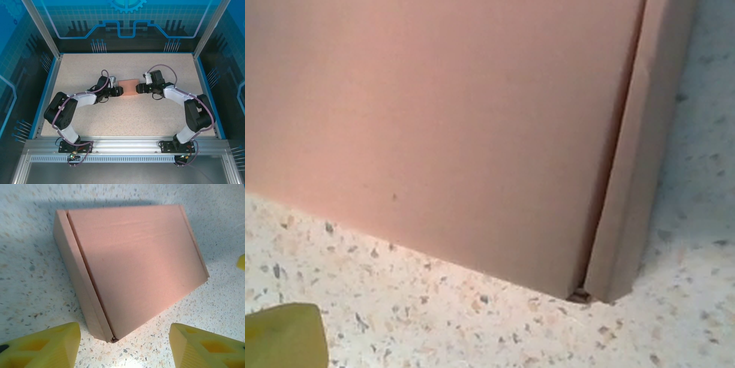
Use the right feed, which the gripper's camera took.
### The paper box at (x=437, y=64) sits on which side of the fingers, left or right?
Left.

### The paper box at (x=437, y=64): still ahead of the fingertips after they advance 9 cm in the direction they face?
No.

